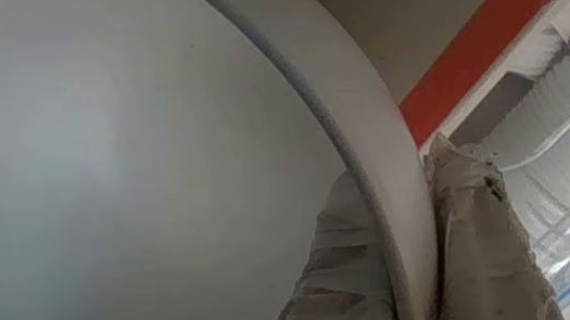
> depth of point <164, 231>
approximately 16.1 centimeters
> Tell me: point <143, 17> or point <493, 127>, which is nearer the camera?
point <143, 17>
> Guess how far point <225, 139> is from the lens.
approximately 15.2 centimeters
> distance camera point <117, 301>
approximately 16.3 centimeters
